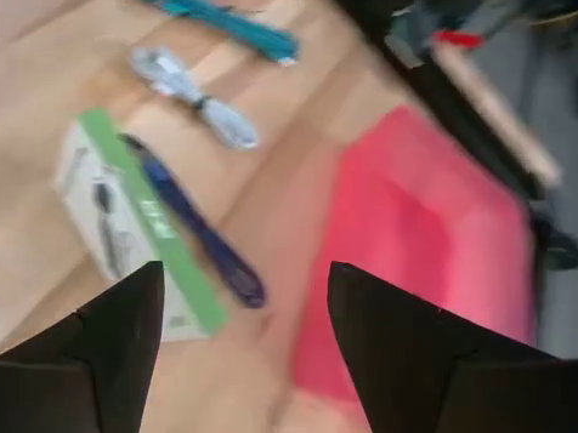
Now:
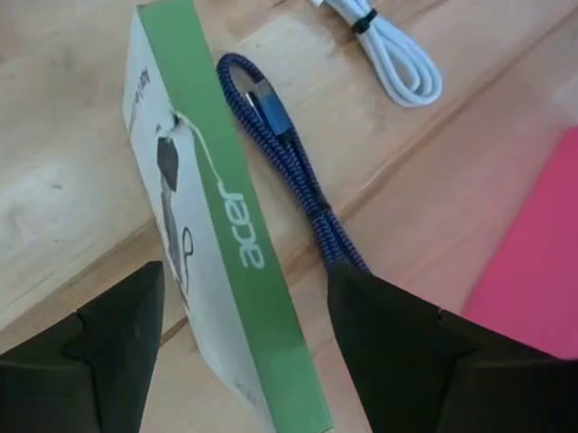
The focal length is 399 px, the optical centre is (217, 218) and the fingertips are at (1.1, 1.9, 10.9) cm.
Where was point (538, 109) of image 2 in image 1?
[321, 139]
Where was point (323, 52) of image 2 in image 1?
[178, 126]
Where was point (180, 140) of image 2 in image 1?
[112, 182]
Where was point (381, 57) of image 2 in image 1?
[215, 123]
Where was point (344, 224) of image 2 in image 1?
[222, 233]
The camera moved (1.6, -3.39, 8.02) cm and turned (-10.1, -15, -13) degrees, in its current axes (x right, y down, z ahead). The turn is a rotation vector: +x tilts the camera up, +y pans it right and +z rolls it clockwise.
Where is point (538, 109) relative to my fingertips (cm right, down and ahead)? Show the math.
Match in image 1: (321, 139)
Lens distortion: small
Corrected for the turn = (321, 139) rotated by (10.1, 15, 13) degrees = (480, 92)
Parallax in x = 480 − 538 = -58 px
Pixels from centre = 480 − 217 = 263 px
Depth = (focal length × move right − pixels from centre × move ahead) / parallax = (399 × 1.6 − 263 × 8.02) / (-58) = (638.4 − 2109.26) / (-58) = -1470.86 / (-58) = 25.4 cm
Right of the camera ≈ 20.8 cm
Down from the camera ≈ -7.0 cm
From the fingertips = (right, down, depth) − fingertips = (20.8, -7.0, 25.4) − (1.1, 1.9, 10.9) = (19.7, -8.9, 14.5) cm
Between the fingers? no
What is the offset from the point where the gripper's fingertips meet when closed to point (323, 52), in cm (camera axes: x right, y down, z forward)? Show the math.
Match in image 1: (178, 126)
Lens distortion: small
Corrected for the turn = (178, 126) rotated by (10.1, 15, 13) degrees = (315, 51)
Parallax in x = 315 − 323 = -8 px, too small to triangulate
Estimated depth ≈ 20.3 cm
Right of the camera = (x − centre x) × depth / focal length = (323 − 217) × 20.3 / 399 = 5.4 cm
Down from the camera = (y − centre y) × depth / focal length = (52 − 218) × 20.3 / 399 = -8.4 cm
From the fingertips = (right, down, depth) − fingertips = (5.4, -8.4, 20.3) − (1.1, 1.9, 10.9) = (4.3, -10.3, 9.4) cm
Between the fingers? no
